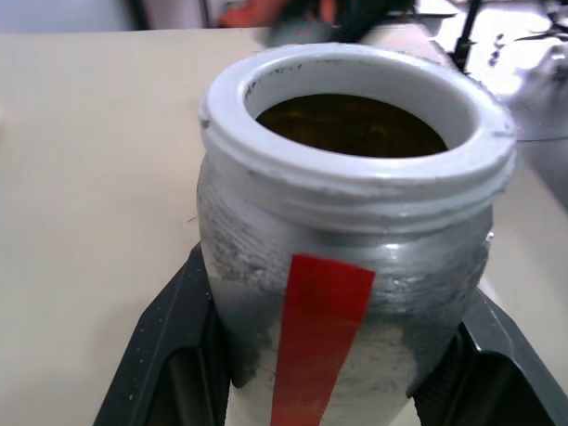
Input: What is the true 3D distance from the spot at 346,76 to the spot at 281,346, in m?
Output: 0.047 meters
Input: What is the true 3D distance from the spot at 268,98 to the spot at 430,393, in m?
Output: 0.061 meters
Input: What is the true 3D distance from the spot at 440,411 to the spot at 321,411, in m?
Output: 0.022 meters
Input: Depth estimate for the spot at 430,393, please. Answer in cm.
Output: 6.7 centimeters
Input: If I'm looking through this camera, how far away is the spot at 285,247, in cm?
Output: 5.2 centimeters
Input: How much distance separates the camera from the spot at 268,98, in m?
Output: 0.063 meters
